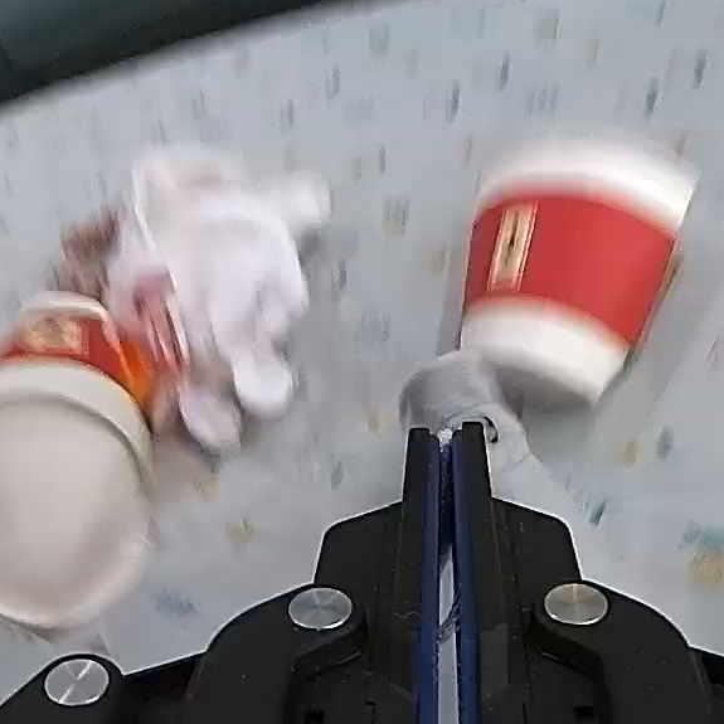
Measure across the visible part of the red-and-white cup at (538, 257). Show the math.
Actual size ≈ 7.0 cm
Edges: (471, 238), (660, 293)
Size in pixels = √((660 − 471)² + (293 − 238)²) = 197 px
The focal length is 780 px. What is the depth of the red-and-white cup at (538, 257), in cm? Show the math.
Depth = focal length × actual size / size in pixels = 780 × 7.0 / 197 = 27.7 cm
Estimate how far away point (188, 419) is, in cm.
30.3
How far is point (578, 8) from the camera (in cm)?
39.8
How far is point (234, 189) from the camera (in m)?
0.334
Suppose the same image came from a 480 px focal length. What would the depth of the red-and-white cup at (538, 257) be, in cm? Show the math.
Depth = focal length × actual size / size in pixels = 480 × 7.0 / 197 = 17.1 cm
